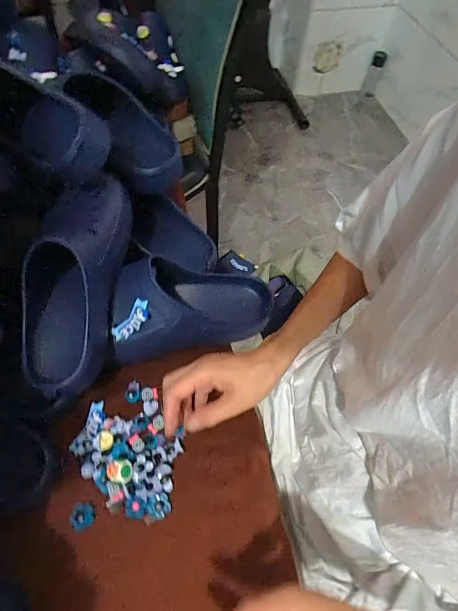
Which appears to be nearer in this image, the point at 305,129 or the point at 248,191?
the point at 248,191

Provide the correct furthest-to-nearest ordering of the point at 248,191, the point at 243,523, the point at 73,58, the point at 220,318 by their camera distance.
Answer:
1. the point at 248,191
2. the point at 73,58
3. the point at 220,318
4. the point at 243,523

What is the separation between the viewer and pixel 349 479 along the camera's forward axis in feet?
1.36

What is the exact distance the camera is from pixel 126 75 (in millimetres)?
742

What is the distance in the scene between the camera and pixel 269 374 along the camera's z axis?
0.37 meters

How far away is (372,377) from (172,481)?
0.840 ft

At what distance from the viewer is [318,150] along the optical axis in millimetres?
1790

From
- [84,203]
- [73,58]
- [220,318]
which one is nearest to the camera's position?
[84,203]

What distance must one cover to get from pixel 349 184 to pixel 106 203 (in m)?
1.38

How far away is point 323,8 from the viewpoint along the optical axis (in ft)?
5.25

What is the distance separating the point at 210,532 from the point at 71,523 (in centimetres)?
15.1

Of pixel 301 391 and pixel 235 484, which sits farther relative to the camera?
pixel 301 391

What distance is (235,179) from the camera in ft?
5.38

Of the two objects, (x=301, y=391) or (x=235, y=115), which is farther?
(x=235, y=115)

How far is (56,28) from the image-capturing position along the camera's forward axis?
1423 millimetres

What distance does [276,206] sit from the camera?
5.186 ft

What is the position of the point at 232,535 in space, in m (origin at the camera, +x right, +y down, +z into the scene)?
(0.004, 0.254, 0.407)

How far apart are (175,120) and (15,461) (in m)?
0.81

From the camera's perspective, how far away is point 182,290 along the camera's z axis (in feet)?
1.75

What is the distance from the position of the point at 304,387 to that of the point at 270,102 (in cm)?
174.7

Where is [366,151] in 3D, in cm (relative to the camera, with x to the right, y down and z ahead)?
(65.4, -73.5, 176.1)

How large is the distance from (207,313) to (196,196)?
1.844 feet

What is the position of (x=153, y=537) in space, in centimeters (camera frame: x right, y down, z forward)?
(-8.2, 25.4, 40.3)
